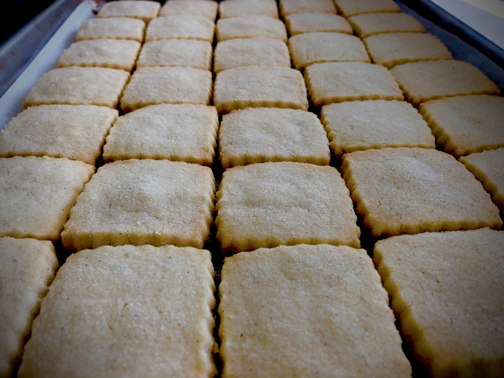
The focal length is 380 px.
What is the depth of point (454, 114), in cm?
19.2
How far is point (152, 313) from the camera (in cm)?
12.1
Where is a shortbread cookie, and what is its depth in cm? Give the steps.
Location: (143, 207)
Edge pixels: (67, 222), (212, 195)
Size in the image = √((212 - 67)² + (222 - 195)²) = 147 px
Physical size ≈ 5.8 cm
Distance = focal length × physical size / size in the image = 380 × 5.8 / 147 = 15.0 cm
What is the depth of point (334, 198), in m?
0.154
